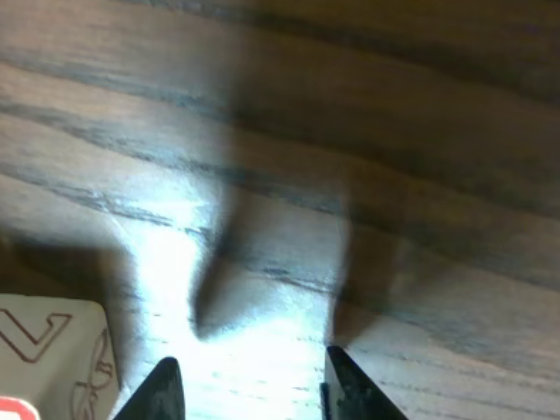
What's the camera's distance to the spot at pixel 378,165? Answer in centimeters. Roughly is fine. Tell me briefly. Measured from the camera, the spot at pixel 378,165 is 9 cm away.
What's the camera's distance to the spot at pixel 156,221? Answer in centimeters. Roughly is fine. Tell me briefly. Measured from the camera, the spot at pixel 156,221 is 9 cm away.
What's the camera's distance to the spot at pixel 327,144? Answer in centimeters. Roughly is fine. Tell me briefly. Measured from the camera, the spot at pixel 327,144 is 8 cm away.
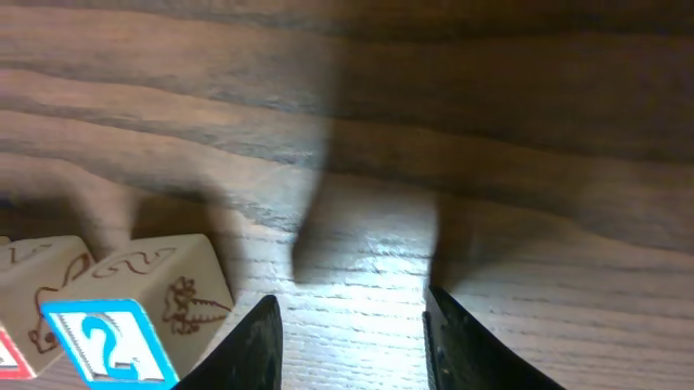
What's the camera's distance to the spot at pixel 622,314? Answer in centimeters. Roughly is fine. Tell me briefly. Measured from the camera, the spot at pixel 622,314 is 9 cm away.
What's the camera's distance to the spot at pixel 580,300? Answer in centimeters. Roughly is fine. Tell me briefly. Measured from the camera, the spot at pixel 580,300 is 9 cm away.
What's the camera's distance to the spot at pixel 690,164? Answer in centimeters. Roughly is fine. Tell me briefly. Measured from the camera, the spot at pixel 690,164 is 7 cm away.
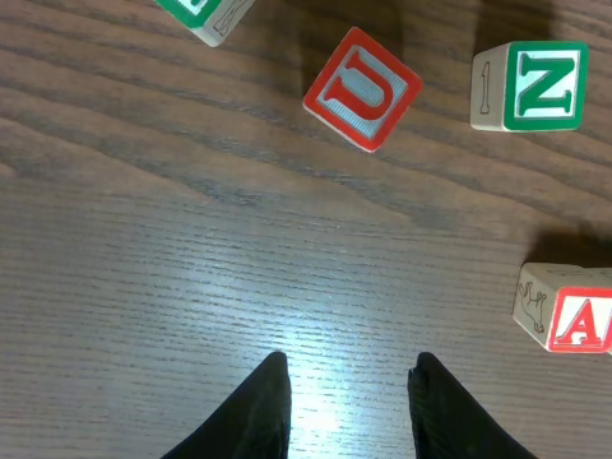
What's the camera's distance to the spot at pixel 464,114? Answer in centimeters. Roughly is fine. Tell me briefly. Measured from the camera, the spot at pixel 464,114 is 17 cm away.
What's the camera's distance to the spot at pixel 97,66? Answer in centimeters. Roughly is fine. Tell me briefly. Measured from the camera, the spot at pixel 97,66 is 16 cm away.
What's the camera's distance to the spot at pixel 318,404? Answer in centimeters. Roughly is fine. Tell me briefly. Measured from the camera, the spot at pixel 318,404 is 20 cm away.
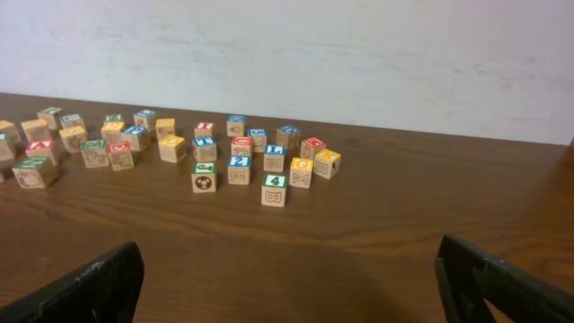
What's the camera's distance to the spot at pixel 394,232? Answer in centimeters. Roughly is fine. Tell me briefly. Measured from the camera, the spot at pixel 394,232 is 35 cm away.
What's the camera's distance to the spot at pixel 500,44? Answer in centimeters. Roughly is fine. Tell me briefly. Measured from the camera, the spot at pixel 500,44 is 52 cm away.
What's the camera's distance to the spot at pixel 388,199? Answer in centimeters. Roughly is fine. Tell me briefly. Measured from the camera, the spot at pixel 388,199 is 41 cm away.
